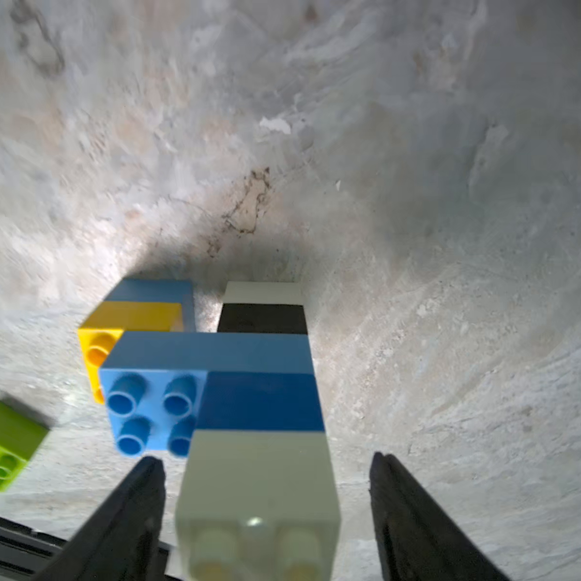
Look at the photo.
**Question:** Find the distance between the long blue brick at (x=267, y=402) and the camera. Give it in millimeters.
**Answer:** ~87 millimeters

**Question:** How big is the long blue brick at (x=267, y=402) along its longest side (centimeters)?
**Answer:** ~3.1 centimeters

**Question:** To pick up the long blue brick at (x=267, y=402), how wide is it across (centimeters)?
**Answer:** ~1.6 centimeters

